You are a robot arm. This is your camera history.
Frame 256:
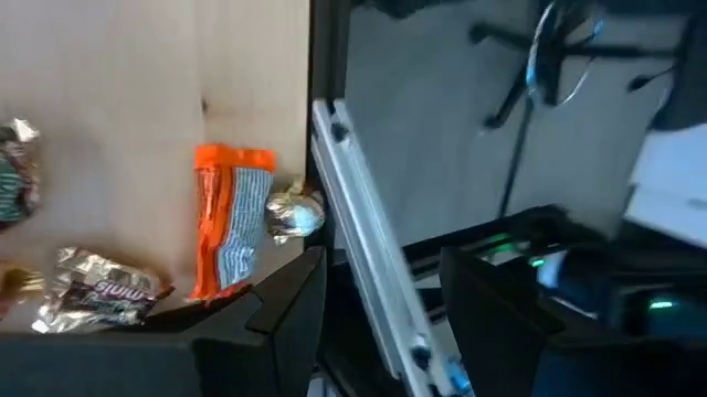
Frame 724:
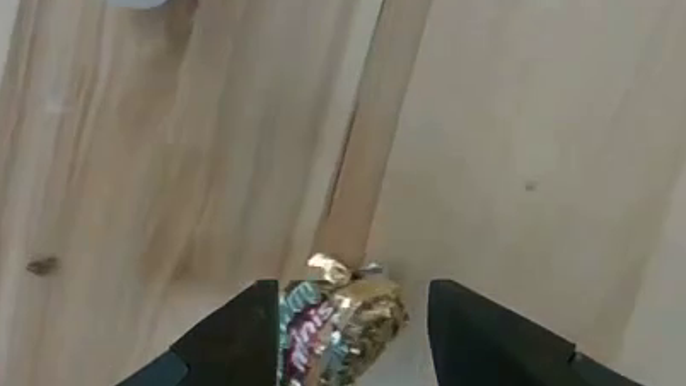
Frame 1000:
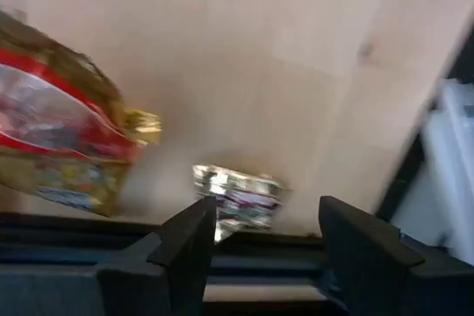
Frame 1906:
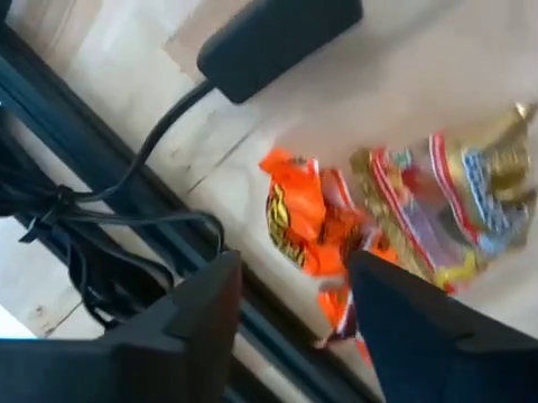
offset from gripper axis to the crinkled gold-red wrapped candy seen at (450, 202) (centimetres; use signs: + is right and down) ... [6, -1]
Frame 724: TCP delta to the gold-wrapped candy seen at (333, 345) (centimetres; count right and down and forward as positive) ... [0, 2, 1]
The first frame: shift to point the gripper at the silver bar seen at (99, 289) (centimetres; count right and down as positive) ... [-12, 4]
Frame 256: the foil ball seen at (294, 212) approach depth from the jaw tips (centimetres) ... 8
